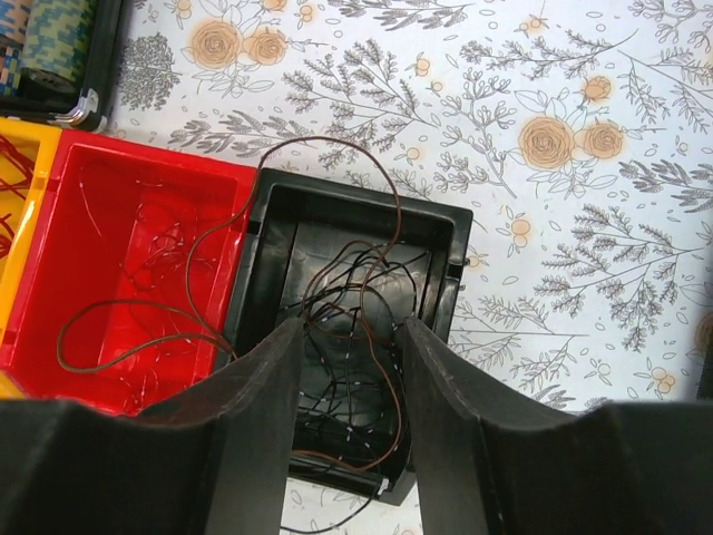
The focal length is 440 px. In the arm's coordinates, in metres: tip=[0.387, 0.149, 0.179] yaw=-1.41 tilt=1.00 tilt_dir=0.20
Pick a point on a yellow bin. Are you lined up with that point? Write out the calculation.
Yellow bin: at (36, 139)
Going straight down, the gripper lands at: (370, 328)
Offset right in the picture ≈ -0.192 m
Offset up in the picture ≈ 0.109 m
Picture right, in the arm's axes = (cos(yaw), sin(yaw)) = (cos(-1.41), sin(-1.41)) = (0.160, -0.987)
Picture up, in the arm's axes = (-sin(yaw), cos(yaw)) = (0.987, 0.160)
Move = offset right × picture right + offset up × picture up = -0.192 × (0.160, -0.987) + 0.109 × (0.987, 0.160) = (0.077, 0.207) m
Goal = tip + move = (0.387, 0.149) + (0.077, 0.207) = (0.464, 0.356) m
Length of the move = √(0.077² + 0.207²) = 0.221 m
Lined up (within 0.02 m)? 0.221 ≥ 0.02, so no
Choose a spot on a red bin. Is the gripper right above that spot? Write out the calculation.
Red bin: at (127, 208)
Going straight down, the gripper lands at: (370, 328)
Offset right in the picture ≈ -0.172 m
Offset up in the picture ≈ 0.084 m
Picture right, in the arm's axes = (cos(yaw), sin(yaw)) = (cos(-1.41), sin(-1.41)) = (0.160, -0.987)
Picture up, in the arm's axes = (-sin(yaw), cos(yaw)) = (0.987, 0.160)
Move = offset right × picture right + offset up × picture up = -0.172 × (0.160, -0.987) + 0.084 × (0.987, 0.160) = (0.055, 0.183) m
Goal = tip + move = (0.387, 0.149) + (0.055, 0.183) = (0.442, 0.332) m
Length of the move = √(0.055² + 0.183²) = 0.191 m
Lined up (within 0.02 m)? 0.191 ≥ 0.02, so no
